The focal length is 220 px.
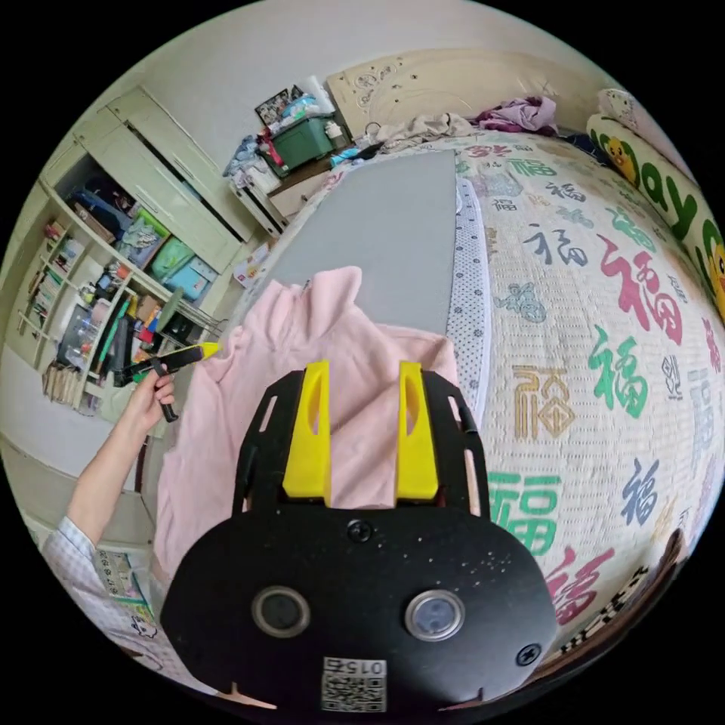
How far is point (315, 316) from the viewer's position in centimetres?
32.1

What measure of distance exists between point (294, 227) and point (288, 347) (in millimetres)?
588

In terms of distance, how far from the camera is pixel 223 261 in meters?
1.810

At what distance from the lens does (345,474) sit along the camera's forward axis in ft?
0.743

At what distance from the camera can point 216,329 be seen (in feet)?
5.522

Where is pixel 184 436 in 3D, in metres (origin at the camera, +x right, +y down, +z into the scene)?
(-0.416, 0.150, 0.380)

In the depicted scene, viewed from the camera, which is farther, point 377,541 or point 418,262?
point 418,262

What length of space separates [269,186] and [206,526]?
197.9 cm

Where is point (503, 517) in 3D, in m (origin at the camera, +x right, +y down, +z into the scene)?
(0.145, 0.153, 0.165)

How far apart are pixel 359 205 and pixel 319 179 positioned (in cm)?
90.2

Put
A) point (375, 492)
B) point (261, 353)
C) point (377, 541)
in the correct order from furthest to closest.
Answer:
point (261, 353) > point (375, 492) > point (377, 541)

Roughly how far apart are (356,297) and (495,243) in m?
0.269

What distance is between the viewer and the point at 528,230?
281mm

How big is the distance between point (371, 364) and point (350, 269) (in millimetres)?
175

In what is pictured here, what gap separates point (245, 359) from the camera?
1.290ft

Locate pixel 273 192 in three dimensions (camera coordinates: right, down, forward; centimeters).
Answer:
(-65.7, -128.9, 115.4)

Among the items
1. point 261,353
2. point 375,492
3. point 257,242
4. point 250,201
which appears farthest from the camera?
point 257,242

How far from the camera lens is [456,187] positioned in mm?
401

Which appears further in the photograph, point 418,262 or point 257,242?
point 257,242

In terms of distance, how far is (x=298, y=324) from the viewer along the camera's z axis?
35.5cm

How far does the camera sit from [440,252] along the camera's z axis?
0.324 metres

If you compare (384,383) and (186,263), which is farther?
(186,263)

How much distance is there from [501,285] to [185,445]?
69.2cm
